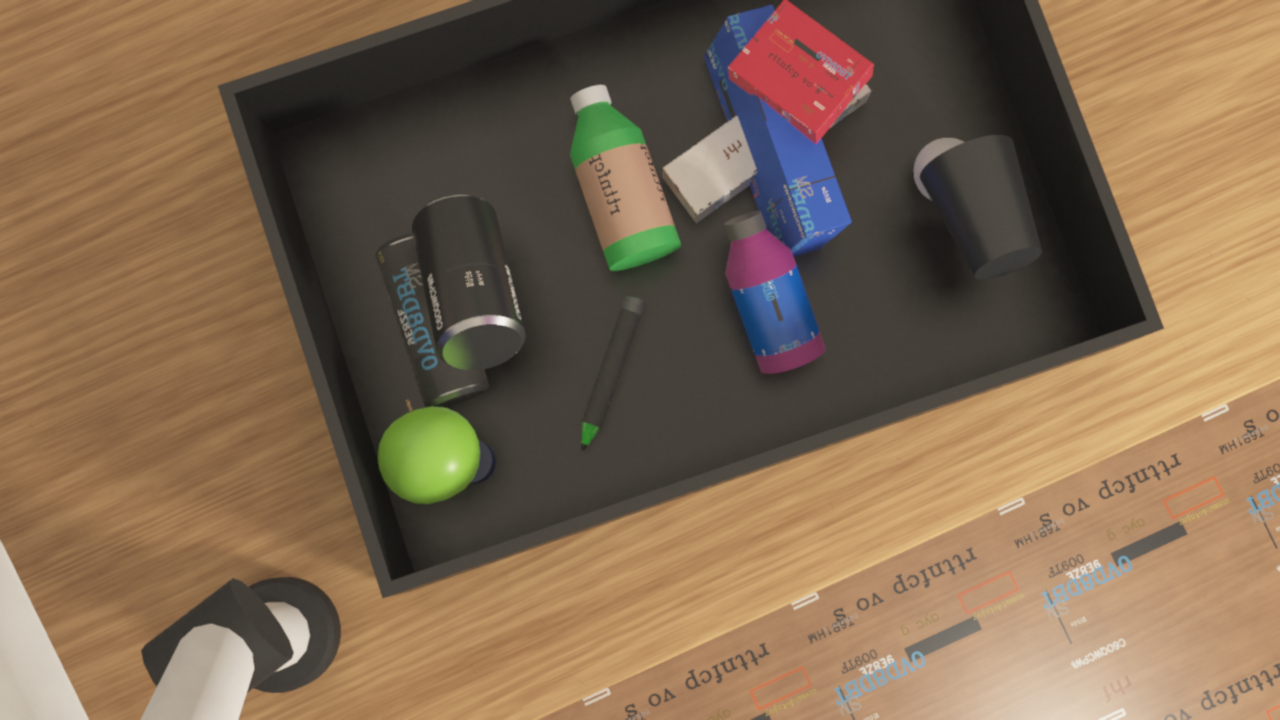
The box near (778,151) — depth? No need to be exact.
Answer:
roughly 1.2 metres
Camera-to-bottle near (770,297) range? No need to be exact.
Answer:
roughly 1.2 metres
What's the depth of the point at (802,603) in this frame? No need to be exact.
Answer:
roughly 1.9 metres
